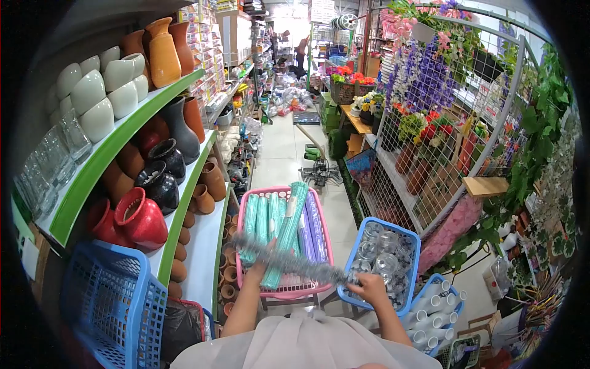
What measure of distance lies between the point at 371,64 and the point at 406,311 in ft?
8.599

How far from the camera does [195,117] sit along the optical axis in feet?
2.355

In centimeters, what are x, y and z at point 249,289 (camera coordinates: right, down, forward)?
(-12.4, 26.7, 40.3)

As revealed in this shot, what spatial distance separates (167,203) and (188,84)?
1.504 feet

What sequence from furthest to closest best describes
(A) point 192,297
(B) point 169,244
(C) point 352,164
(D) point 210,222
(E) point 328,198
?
(E) point 328,198 → (C) point 352,164 → (D) point 210,222 → (A) point 192,297 → (B) point 169,244

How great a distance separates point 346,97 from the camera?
1.916 m

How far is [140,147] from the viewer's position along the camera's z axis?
1.611 ft

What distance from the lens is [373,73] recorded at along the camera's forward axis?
2.054m

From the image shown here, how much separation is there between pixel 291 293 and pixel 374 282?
0.253 m

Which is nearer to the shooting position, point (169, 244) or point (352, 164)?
point (169, 244)

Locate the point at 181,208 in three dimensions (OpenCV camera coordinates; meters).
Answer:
(-0.400, 0.087, 0.545)

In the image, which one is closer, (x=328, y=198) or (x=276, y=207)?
(x=276, y=207)

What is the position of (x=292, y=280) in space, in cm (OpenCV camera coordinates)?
(-2.6, 38.1, 66.1)

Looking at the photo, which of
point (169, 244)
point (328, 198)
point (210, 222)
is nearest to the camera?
point (169, 244)

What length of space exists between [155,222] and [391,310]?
2.202 ft

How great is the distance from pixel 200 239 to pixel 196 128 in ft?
1.922

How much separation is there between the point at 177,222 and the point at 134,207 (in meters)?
0.160

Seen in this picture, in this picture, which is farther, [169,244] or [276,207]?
[276,207]

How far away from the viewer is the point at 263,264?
17.67 inches

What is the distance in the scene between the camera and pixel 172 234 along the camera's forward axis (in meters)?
0.471

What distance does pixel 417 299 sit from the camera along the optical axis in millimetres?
651

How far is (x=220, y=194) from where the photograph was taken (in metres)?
1.047

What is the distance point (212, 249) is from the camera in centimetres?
85.9
